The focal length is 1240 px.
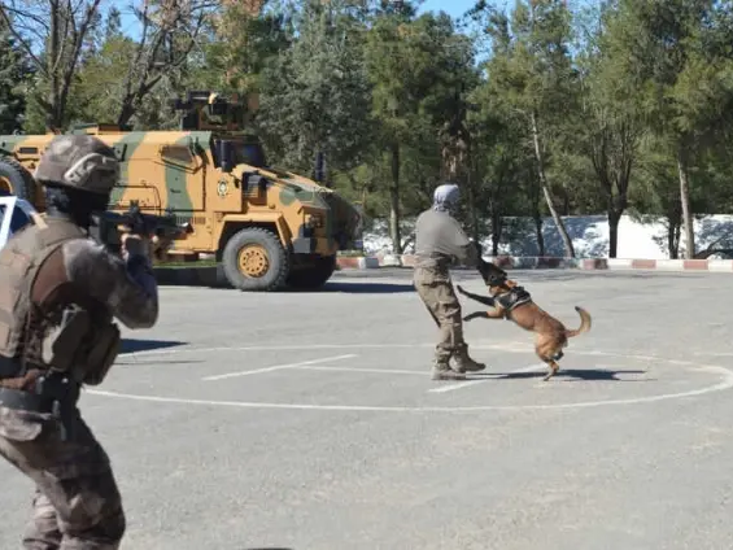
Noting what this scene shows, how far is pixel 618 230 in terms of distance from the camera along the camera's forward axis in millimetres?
43265

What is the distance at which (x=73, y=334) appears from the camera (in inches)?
138

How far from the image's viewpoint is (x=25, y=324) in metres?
3.53

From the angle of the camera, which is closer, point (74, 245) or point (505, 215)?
point (74, 245)

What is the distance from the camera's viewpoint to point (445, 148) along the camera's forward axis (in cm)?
4097

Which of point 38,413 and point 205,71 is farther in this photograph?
point 205,71

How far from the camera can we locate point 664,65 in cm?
3488

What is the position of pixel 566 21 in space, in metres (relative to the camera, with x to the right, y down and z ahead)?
(6.30, -8.00, 39.11)

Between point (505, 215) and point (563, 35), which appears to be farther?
point (505, 215)

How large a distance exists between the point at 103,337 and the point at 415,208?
42143 millimetres

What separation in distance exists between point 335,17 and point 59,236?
125 feet

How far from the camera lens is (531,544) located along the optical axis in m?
5.24

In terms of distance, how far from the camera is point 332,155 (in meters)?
35.8

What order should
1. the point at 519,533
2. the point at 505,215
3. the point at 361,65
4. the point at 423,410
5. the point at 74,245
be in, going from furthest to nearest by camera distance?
the point at 505,215, the point at 361,65, the point at 423,410, the point at 519,533, the point at 74,245

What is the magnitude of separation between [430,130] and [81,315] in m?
36.5

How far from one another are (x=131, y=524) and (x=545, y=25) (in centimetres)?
3488

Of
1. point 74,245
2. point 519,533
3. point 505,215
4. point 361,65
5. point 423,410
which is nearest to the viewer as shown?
point 74,245

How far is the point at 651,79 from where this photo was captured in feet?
114

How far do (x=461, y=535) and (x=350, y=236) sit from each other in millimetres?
16469

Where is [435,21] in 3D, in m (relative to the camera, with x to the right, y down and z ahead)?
(2.13, -7.87, 38.43)

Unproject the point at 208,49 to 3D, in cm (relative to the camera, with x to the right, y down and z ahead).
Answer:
(-412, -586, 3217)

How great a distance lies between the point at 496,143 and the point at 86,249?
40.3 metres

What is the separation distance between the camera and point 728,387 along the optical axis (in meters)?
9.82
